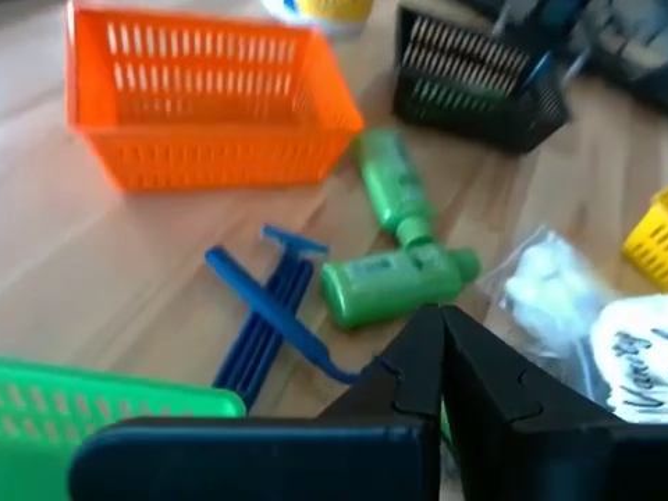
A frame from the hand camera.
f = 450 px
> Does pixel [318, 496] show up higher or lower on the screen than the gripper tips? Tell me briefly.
Pixel [318, 496] is lower in the photo.
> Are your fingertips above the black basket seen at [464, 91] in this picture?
Nope.
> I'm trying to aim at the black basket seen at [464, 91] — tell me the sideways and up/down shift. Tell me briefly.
Approximately 4.1 cm to the right and 5.5 cm up.
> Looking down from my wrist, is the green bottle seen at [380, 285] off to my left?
yep
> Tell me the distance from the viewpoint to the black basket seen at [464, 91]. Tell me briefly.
Estimated at 35.5 cm.
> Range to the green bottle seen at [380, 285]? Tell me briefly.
25.3 cm or so.
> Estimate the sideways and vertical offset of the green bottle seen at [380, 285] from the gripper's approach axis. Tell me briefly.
You'd move 2.0 cm to the left and 4.8 cm down.
